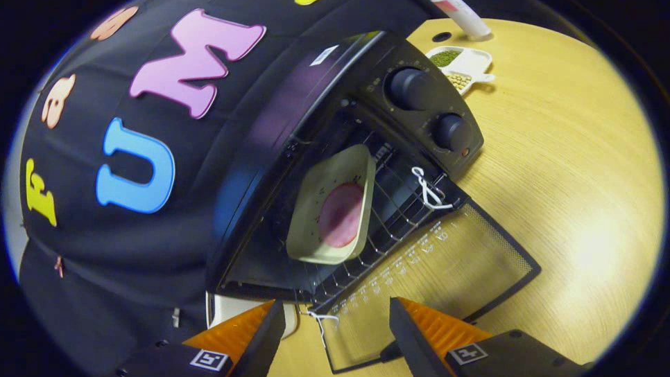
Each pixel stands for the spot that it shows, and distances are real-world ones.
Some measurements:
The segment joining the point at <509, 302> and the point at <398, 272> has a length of one hundred forty-five millimetres.
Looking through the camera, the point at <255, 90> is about five hundred fifty-three millimetres away.
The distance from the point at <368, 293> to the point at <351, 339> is eighty-seven millimetres.
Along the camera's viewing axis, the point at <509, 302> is one hundred thirty-six millimetres out.
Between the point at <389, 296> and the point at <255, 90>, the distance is six hundred thirty millimetres.
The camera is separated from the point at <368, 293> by two hundred seventy-one millimetres.
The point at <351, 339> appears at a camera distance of two hundred fifty millimetres.
